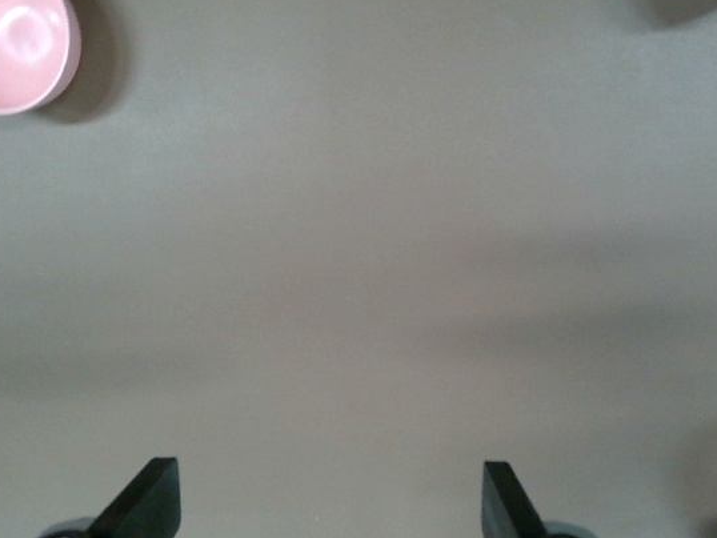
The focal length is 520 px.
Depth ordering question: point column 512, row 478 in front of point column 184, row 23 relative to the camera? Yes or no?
yes
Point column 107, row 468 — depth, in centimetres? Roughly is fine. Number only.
57
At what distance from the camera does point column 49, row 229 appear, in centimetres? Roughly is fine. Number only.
52
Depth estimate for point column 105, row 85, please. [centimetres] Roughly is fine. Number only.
48
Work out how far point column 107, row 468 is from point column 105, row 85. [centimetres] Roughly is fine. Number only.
41
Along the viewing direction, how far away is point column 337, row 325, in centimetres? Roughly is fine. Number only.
53
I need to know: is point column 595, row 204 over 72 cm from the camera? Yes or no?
no
